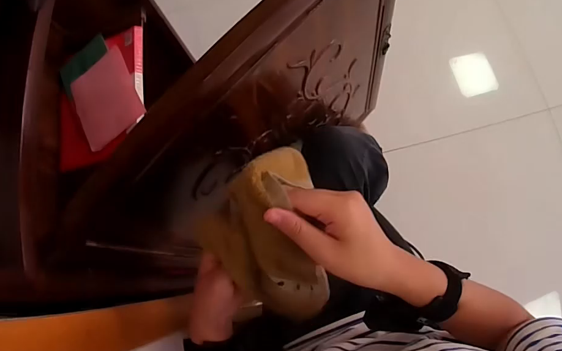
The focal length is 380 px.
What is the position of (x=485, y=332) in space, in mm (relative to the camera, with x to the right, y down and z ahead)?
(209, 172, 329)

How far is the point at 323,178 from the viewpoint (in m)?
0.623

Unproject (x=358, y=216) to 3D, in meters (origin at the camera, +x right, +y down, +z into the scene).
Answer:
(0.062, 0.033, 0.298)

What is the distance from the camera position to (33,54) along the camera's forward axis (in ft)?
1.227

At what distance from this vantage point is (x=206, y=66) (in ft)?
1.174

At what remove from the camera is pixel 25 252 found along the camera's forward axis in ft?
1.027

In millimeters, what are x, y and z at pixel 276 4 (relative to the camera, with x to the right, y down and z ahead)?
(-7, -181, 371)

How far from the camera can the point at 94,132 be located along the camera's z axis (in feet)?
2.502

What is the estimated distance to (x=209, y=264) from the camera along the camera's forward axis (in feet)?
1.227

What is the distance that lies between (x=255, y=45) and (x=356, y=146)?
0.292m

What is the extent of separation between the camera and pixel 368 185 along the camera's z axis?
596 mm

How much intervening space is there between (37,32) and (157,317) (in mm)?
460

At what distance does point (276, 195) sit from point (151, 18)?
76.0cm

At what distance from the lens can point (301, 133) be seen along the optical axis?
70.4 cm

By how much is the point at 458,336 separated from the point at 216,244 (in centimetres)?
26.8

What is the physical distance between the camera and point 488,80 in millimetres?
3437
